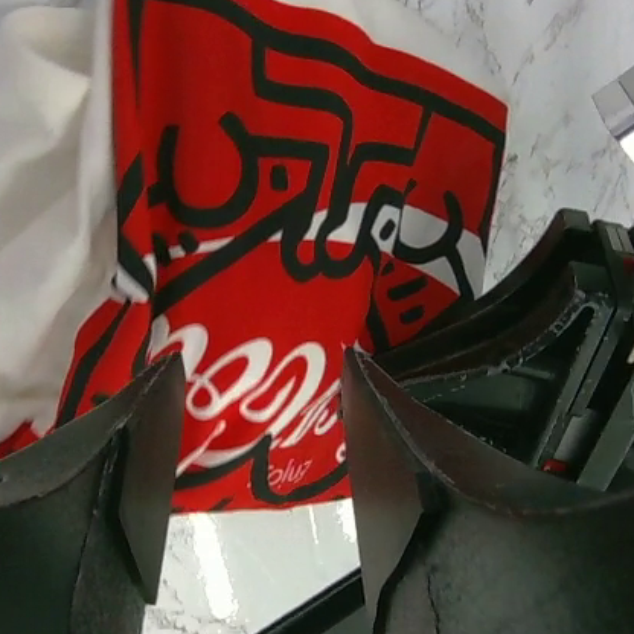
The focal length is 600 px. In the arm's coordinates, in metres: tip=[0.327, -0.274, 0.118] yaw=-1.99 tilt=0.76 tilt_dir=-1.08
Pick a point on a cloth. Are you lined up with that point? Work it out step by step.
Cloth: at (232, 166)
Spot straight below the gripper: (161, 294)
Error right in the picture ≈ 0.027 m
Error up in the picture ≈ 0.042 m
Picture right, in the arm's axes = (cos(yaw), sin(yaw)) = (cos(-1.99), sin(-1.99)) = (-0.407, -0.913)
Picture up, in the arm's axes = (-sin(yaw), cos(yaw)) = (0.913, -0.407)
Move = error right × picture right + error up × picture up = 0.027 × (-0.407, -0.913) + 0.042 × (0.913, -0.407) = (0.027, -0.042) m
Target = tip + move = (0.327, -0.274) + (0.027, -0.042) = (0.354, -0.316) m
Length of the move = √(0.027² + (-0.042)²) = 0.050 m
Lined up (within 0.02 m)? 0.050 ≥ 0.02, so no
